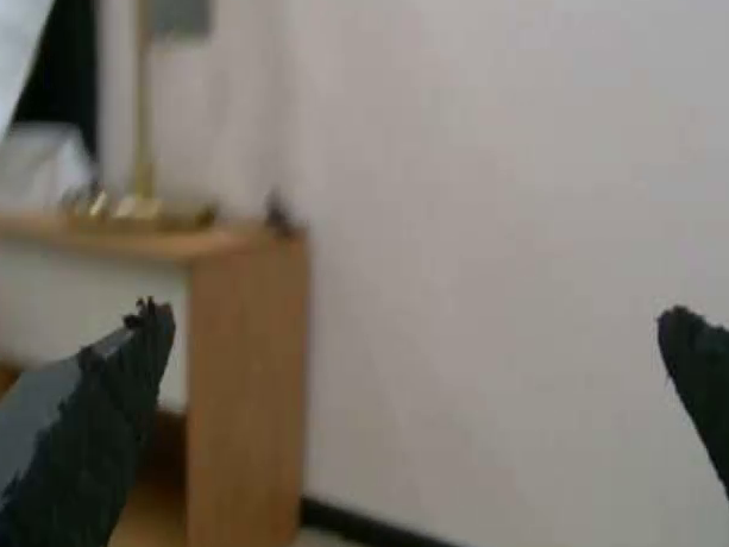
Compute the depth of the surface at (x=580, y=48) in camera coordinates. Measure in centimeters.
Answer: Roughly 86.3 cm
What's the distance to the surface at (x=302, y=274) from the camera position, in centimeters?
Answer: Roughly 102.1 cm
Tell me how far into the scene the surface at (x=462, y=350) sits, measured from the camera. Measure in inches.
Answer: Roughly 38.1 in
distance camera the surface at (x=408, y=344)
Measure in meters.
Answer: Roughly 1.003 m
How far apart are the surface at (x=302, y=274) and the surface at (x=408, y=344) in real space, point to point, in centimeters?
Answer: Roughly 20.5 cm
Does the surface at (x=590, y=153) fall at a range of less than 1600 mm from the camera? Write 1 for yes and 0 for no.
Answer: 1
